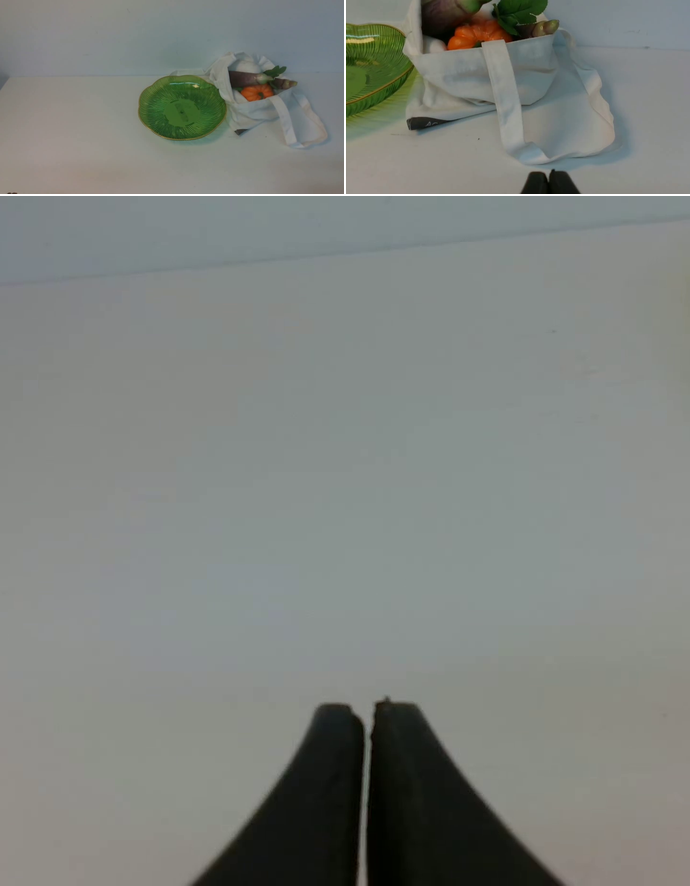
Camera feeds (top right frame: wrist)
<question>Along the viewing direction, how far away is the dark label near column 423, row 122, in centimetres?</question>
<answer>Around 36.2 cm.</answer>
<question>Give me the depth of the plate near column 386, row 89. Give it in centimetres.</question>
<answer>Around 38.8 cm.</answer>
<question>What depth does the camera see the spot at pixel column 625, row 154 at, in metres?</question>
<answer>Around 0.341 m.</answer>
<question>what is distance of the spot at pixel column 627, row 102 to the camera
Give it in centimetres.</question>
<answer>Around 42.0 cm.</answer>
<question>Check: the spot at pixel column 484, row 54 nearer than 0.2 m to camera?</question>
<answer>No.</answer>
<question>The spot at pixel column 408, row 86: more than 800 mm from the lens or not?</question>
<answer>No.</answer>
